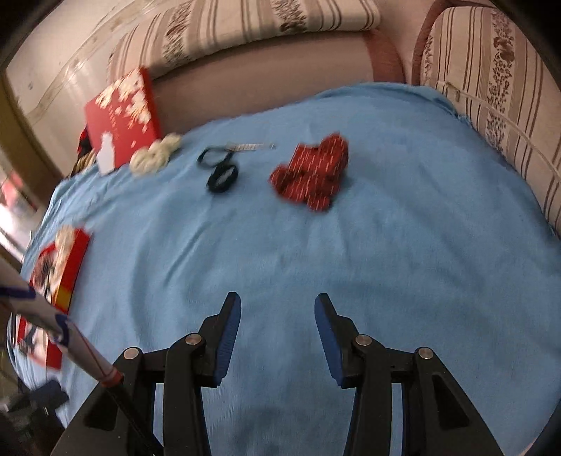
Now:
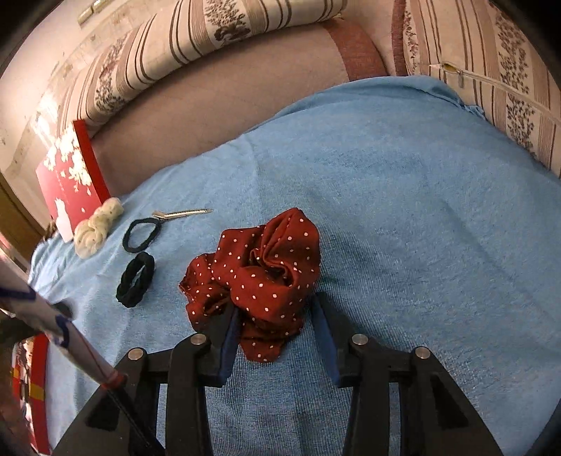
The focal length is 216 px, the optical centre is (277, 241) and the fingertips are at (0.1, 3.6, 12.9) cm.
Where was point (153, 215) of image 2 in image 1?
[226, 144]
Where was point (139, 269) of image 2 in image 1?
[225, 170]
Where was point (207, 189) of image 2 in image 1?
[270, 135]
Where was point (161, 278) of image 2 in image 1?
[242, 179]
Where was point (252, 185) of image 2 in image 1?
[306, 136]
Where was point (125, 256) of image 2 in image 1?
[199, 171]
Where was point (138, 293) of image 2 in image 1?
[228, 184]
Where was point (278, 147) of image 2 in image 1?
[321, 117]
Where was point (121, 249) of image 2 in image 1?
[195, 166]
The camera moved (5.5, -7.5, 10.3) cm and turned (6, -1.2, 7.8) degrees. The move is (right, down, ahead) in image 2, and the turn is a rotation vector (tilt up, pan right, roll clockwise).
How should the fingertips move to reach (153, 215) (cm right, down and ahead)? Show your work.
Match in image 1: (226, 144)
Lens distortion: too large to triangulate
Estimated depth ≈ 23.4 cm
Right of the camera ≈ -15.3 cm
Down from the camera ≈ -3.3 cm
Offset = (right, down, depth) - fingertips = (-15.3, -3.3, 23.4) - (0.1, 3.6, 12.9) = (-15.4, -6.9, 10.5) cm
Between the fingers? no
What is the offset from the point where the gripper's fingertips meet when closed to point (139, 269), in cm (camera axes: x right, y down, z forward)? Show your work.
Match in image 1: (225, 170)
Lens distortion: too large to triangulate
Estimated depth ≈ 16.6 cm
Right of the camera ≈ -12.6 cm
Down from the camera ≈ 2.6 cm
Offset = (right, down, depth) - fingertips = (-12.6, 2.6, 16.6) - (0.1, 3.6, 12.9) = (-12.7, -1.0, 3.7) cm
Between the fingers? no
